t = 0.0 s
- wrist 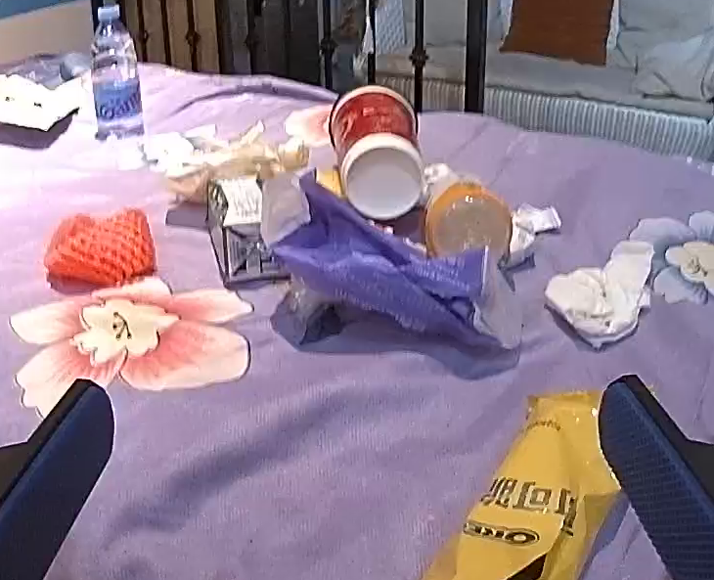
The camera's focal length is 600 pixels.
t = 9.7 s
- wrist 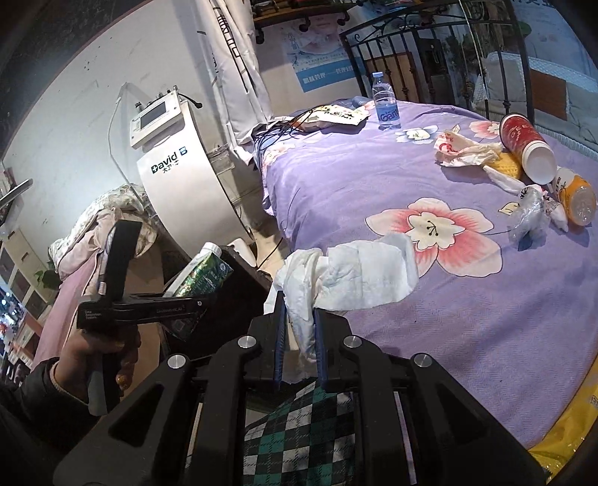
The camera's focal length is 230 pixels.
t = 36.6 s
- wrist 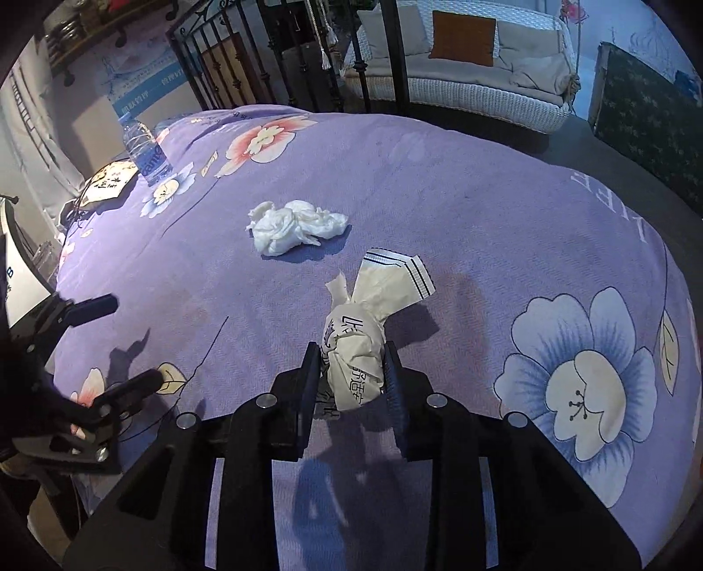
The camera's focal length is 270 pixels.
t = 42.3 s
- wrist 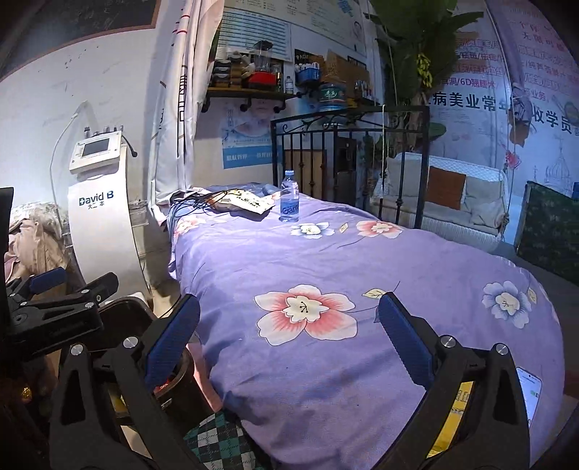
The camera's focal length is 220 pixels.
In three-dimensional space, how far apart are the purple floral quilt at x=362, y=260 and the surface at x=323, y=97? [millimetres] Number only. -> 1696
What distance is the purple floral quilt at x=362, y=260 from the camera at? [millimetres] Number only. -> 486
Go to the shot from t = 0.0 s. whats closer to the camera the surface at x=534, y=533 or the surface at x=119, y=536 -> surface at x=534, y=533
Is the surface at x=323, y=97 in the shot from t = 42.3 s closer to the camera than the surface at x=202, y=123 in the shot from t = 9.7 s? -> No.
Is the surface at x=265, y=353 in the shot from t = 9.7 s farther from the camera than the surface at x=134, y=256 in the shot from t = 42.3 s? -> No.
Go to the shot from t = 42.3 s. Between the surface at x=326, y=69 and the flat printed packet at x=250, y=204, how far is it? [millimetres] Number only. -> 1703
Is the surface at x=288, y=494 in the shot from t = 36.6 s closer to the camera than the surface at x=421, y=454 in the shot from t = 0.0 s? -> Yes.
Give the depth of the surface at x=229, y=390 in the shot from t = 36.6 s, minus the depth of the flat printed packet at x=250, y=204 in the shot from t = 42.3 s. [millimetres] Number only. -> -656
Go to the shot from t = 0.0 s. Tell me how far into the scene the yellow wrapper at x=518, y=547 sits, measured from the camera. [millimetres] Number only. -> 183
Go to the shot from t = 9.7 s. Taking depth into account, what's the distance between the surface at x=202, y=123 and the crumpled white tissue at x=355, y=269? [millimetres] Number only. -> 1444
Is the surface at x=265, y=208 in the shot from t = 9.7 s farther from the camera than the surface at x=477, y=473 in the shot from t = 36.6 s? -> Yes.
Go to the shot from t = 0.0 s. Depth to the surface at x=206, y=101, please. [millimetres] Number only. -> 814
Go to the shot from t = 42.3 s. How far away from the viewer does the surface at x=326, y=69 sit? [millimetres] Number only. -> 1634
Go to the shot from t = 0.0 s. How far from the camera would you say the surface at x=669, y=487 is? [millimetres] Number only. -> 86
